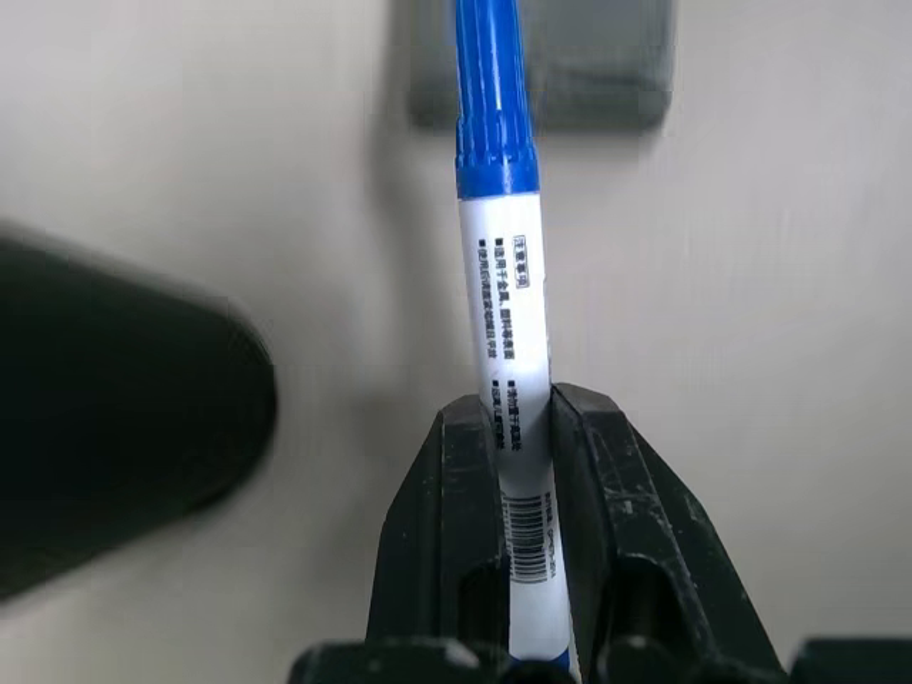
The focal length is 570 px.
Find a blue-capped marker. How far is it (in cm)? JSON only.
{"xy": [495, 146], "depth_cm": 8.8}
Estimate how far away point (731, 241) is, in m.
0.127
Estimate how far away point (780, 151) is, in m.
0.125
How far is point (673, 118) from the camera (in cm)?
12.7
